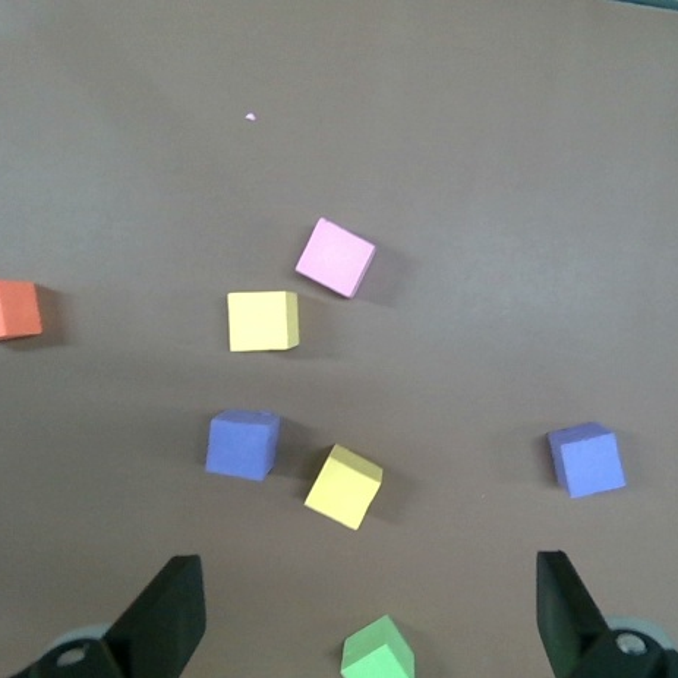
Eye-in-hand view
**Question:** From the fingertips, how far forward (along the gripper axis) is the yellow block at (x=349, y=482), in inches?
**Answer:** 16.7

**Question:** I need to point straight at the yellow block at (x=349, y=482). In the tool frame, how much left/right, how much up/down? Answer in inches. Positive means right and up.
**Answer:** (-1.9, -5.0)

